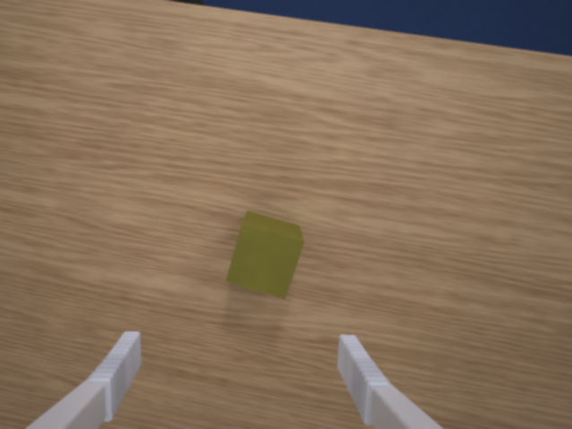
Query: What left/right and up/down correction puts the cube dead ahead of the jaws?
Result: Right: 1.8 cm, up: 0.7 cm
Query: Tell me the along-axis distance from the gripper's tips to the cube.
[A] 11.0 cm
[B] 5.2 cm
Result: [A] 11.0 cm
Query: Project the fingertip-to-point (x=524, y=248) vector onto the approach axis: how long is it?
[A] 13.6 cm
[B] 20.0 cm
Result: [A] 13.6 cm
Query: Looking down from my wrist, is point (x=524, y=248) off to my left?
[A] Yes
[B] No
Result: [B] No
